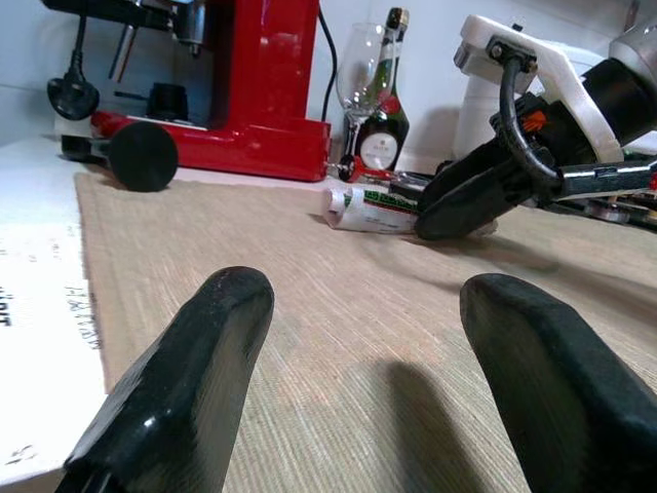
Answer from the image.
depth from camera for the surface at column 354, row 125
23.0 inches

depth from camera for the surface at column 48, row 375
4.1 inches

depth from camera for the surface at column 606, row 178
7.7 inches

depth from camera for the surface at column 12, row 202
8.9 inches

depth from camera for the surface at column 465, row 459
3.6 inches

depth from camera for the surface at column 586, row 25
33.3 inches

